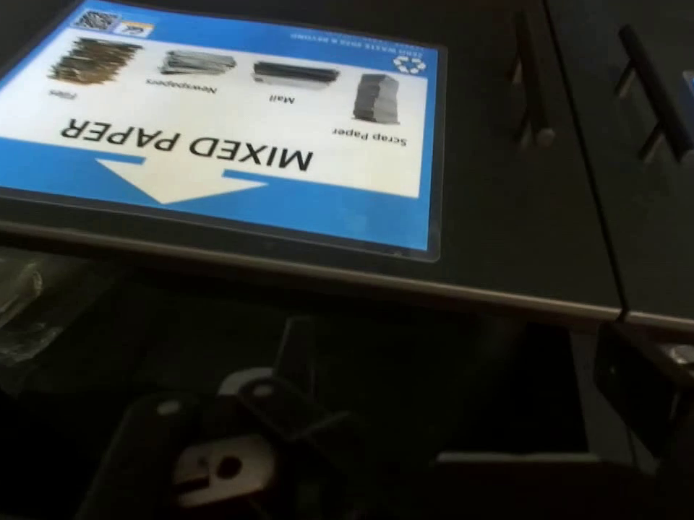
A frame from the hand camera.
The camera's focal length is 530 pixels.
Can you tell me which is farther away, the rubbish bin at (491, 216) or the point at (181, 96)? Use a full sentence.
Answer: When the rubbish bin at (491, 216) and the point at (181, 96) are compared by camera distance, the farther is the point at (181, 96).
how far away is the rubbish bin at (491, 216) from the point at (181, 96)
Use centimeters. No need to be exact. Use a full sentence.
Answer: Between the point at (181, 96) and the rubbish bin at (491, 216), the distance is 21 cm.
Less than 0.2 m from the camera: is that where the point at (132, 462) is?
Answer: Yes.
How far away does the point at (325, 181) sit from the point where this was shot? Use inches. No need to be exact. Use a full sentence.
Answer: From where the picture was taken, the point at (325, 181) is about 12 in away.
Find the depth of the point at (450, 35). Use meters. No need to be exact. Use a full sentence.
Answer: The point at (450, 35) sits 0.44 m from the camera.
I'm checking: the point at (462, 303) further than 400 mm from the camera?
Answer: No.
